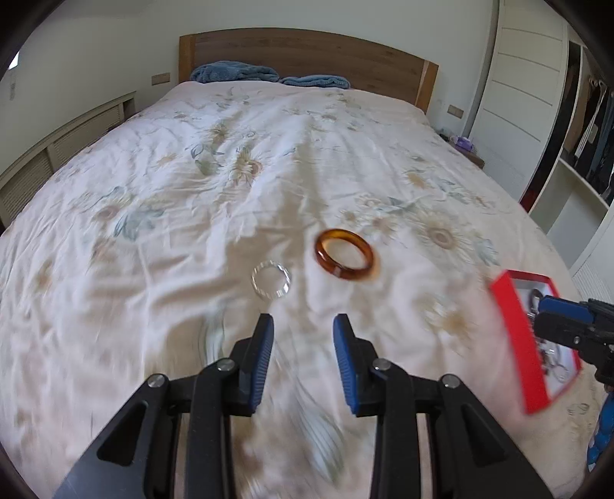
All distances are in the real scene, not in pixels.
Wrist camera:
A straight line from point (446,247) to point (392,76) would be 1.62 m long.
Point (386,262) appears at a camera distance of 0.28 m.
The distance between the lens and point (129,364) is 0.14 m.
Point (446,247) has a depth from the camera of 0.31 m.
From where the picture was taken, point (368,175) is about 0.44 m away.
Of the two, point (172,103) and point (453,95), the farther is point (453,95).
